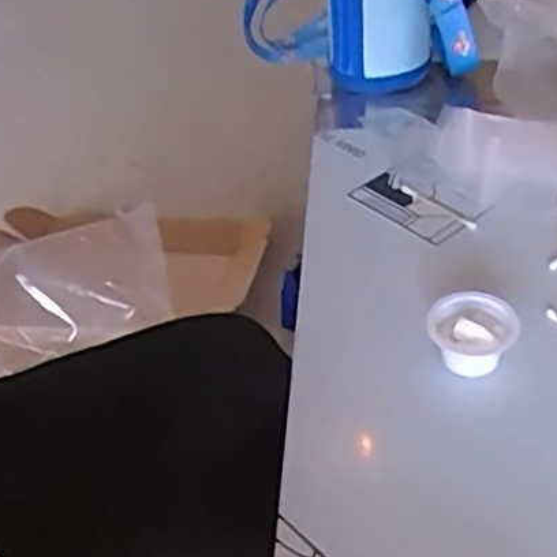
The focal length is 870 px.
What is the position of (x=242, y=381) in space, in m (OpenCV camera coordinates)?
(-0.025, 0.073, 0.619)

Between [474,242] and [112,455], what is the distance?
0.316m

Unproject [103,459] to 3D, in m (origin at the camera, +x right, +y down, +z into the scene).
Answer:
(-0.133, 0.138, 0.676)

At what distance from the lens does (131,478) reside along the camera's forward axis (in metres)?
0.676

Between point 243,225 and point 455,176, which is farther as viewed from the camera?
point 243,225

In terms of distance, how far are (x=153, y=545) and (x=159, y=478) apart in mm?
56

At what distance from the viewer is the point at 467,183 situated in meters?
0.656

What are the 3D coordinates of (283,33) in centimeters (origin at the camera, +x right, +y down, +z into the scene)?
(0.5, -25.1, 88.6)

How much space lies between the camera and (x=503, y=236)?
24.17 inches

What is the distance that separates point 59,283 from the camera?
1119 millimetres

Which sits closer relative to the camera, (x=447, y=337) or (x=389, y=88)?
(x=447, y=337)

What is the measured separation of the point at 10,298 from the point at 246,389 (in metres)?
0.615

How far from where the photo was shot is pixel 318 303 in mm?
600

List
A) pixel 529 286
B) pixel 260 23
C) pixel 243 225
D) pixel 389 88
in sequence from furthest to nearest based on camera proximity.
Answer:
pixel 243 225 → pixel 260 23 → pixel 389 88 → pixel 529 286

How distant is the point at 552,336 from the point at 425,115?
0.260 m

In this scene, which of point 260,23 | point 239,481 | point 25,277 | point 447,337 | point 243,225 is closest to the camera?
point 447,337

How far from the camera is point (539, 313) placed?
21.73 inches

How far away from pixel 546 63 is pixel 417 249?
0.797ft

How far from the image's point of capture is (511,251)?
1.976 feet

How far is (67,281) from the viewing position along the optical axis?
44.34 inches

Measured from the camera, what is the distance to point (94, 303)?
3.623 feet

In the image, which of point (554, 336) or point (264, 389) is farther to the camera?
point (264, 389)
